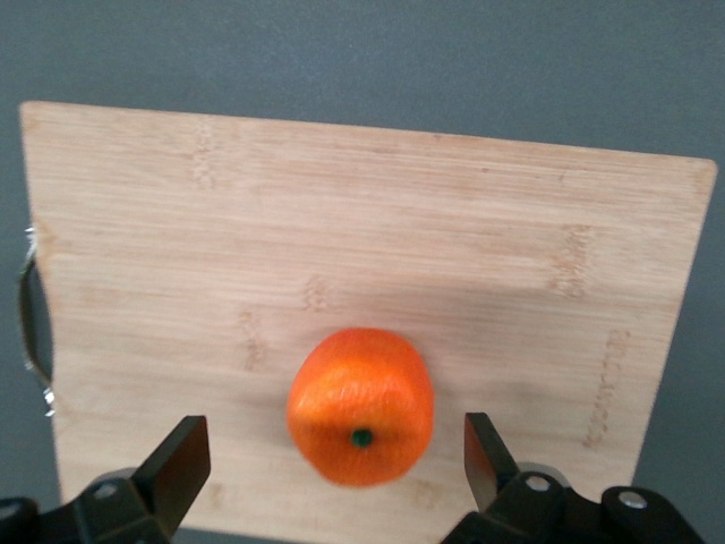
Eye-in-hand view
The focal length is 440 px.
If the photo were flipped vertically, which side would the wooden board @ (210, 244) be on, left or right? Left
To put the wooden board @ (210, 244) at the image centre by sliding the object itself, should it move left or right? Right
